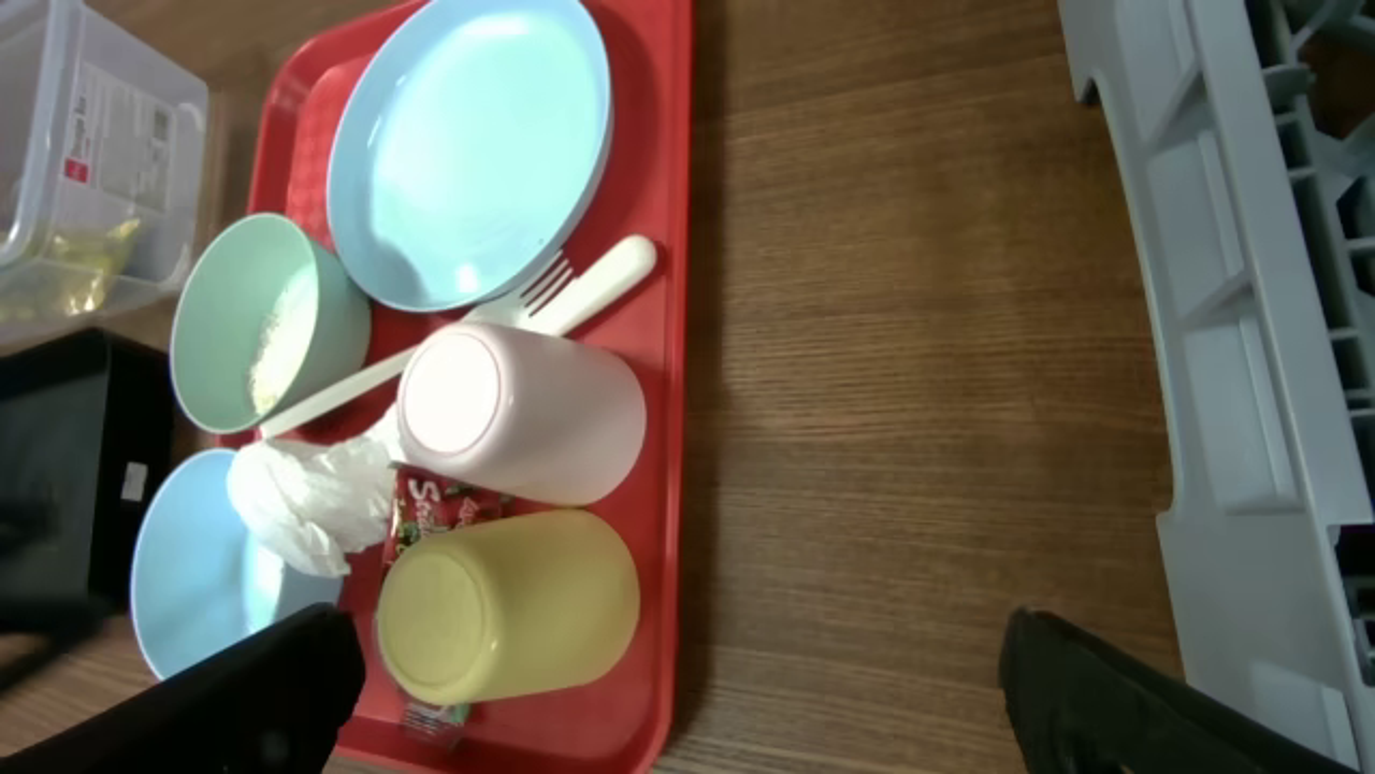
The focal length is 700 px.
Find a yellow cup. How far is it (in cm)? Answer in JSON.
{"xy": [508, 605], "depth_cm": 23.0}
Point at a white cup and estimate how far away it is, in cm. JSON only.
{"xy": [518, 400], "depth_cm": 24.0}
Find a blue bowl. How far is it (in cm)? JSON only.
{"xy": [211, 583], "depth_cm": 38.6}
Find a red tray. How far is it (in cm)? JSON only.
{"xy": [594, 727], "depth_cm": 29.4}
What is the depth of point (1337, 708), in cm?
13.8
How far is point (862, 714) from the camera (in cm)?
25.5
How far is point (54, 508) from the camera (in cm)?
48.6
